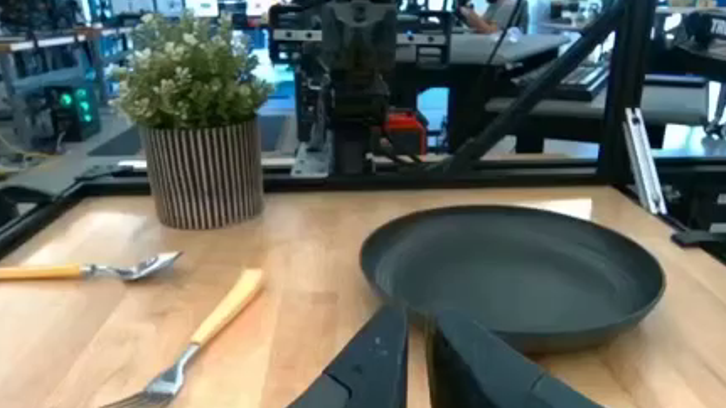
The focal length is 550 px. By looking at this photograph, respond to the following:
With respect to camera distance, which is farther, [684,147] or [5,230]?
[684,147]

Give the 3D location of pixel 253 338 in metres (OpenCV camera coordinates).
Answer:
(-0.088, 0.107, 0.431)

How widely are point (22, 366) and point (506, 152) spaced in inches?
29.52

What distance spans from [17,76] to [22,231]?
5.412 m

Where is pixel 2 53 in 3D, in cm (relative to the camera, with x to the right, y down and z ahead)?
(-315.7, -131.5, 484.8)

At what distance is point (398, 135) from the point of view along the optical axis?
2.777 ft

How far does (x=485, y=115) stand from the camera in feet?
3.453

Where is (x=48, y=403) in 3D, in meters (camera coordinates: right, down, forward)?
(-0.213, 0.135, 0.358)

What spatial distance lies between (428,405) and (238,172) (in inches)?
15.48

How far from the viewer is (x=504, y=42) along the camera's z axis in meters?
1.164

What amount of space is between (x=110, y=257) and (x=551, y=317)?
0.451m

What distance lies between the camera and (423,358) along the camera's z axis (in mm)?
399

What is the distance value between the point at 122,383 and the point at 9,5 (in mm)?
5817

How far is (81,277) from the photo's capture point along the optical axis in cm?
53.5

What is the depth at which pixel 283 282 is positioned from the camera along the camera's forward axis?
1.714 ft

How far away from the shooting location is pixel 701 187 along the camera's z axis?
0.792 metres

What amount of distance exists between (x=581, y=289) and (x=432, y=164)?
1.233 feet

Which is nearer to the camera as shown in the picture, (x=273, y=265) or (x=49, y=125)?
(x=273, y=265)

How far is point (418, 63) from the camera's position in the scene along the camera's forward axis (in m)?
0.595

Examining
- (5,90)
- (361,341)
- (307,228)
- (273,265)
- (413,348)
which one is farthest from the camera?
(5,90)

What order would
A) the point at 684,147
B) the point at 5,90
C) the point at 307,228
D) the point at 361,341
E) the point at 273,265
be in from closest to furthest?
the point at 361,341 < the point at 273,265 < the point at 307,228 < the point at 684,147 < the point at 5,90

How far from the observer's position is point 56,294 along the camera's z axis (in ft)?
1.655

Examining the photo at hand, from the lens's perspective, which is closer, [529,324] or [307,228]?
[529,324]
